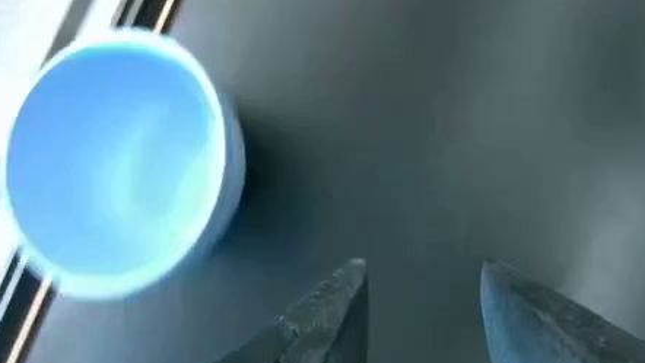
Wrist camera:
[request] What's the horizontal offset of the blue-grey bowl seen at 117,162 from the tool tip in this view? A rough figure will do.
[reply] 8 in to the left.
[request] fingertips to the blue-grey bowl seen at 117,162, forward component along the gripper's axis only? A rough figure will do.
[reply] 8 in.
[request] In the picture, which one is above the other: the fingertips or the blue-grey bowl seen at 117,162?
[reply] The blue-grey bowl seen at 117,162.
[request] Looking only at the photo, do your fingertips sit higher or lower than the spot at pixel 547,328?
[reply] Higher.
